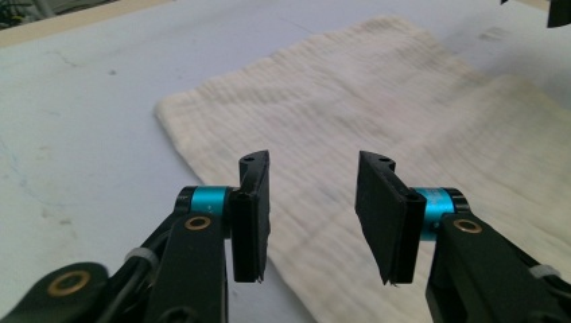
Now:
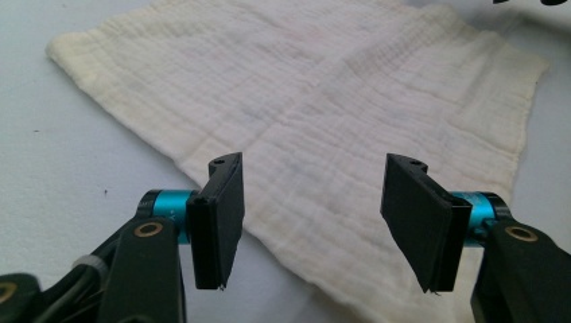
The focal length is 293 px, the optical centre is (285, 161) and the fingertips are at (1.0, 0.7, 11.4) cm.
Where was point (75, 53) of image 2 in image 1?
[175, 114]
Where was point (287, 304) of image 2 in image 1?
out of view
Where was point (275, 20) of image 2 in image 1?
[355, 90]
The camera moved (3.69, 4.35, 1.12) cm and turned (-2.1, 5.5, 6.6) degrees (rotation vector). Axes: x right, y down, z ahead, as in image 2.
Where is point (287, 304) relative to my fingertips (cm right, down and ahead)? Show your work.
In image 1: out of view, so can't triangulate
Depth ≈ 11.9 cm
Right of the camera = (x - centre x) × depth / focal length = (287 - 285) × 11.9 / 293 = 0.1 cm
Down from the camera = (y - centre y) × depth / focal length = (304 - 161) × 11.9 / 293 = 5.8 cm
Offset = (right, down, depth) - fingertips = (0.1, 5.8, 11.9) - (1.0, 0.7, 11.4) = (-0.9, 5.1, 0.5) cm
Between the fingers? no
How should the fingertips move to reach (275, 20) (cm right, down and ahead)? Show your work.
In image 1: (355, 90)
Lens distortion: small
With the camera's turn undone = (355, 90) rotated by (2.1, -5.5, -6.6) degrees = (317, 74)
Parallax in y = 74 - 20 = 54 px
Pixels from centre = 74 - 161 = -87 px
Depth = (focal length × move down - pixels from centre × move ahead) / parallax = (293 × 4.35 - (-87) × 1.12) / 54 = (1274.55 - (-97.44)) / 54 = 1371.99 / 54 = 25.4 cm
Right of the camera = (x - centre x) × depth / focal length = (275 - 285) × 25.4 / 293 = -0.9 cm
Down from the camera = (y - centre y) × depth / focal length = (20 - 161) × 25.4 / 293 = -12.2 cm
Offset = (right, down, depth) - fingertips = (-0.9, -12.2, 25.4) - (1.0, 0.7, 11.4) = (-1.9, -12.9, 14.0) cm
Between the fingers? no
